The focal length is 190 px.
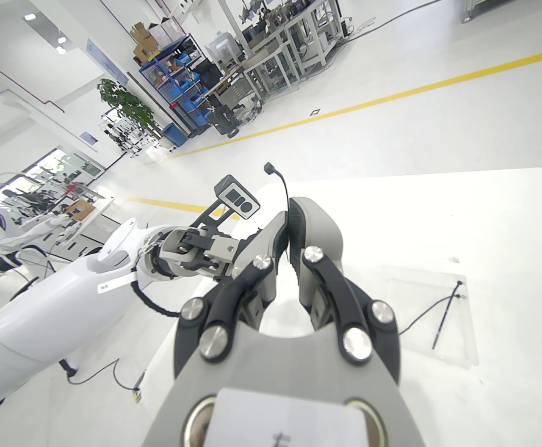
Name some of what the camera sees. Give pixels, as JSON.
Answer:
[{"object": "clear plastic sheet", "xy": [427, 321]}, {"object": "black zip tie", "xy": [270, 168]}]

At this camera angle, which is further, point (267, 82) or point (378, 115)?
point (267, 82)

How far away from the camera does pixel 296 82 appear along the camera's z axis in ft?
11.245

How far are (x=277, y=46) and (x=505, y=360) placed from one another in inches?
166.36

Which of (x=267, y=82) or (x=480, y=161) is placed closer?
(x=480, y=161)

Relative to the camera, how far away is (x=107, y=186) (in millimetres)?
5233

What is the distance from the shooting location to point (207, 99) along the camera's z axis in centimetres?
370.0

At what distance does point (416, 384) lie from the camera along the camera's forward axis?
22.2cm

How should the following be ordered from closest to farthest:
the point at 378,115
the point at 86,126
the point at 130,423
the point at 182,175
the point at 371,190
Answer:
the point at 371,190 → the point at 130,423 → the point at 378,115 → the point at 182,175 → the point at 86,126

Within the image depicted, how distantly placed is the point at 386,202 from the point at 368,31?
4.438 metres

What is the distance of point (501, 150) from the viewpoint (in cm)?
105.8

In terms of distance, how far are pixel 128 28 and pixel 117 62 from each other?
77.8cm

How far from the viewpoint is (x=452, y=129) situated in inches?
51.22

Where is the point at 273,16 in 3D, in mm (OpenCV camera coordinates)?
(-231, -3272, 3208)

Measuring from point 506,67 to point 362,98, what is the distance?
1.086 metres

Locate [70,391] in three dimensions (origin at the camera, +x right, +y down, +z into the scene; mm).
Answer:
(-1847, 1559, 1576)

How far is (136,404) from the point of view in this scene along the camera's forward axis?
125.8 cm

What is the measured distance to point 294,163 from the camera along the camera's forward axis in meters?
1.966
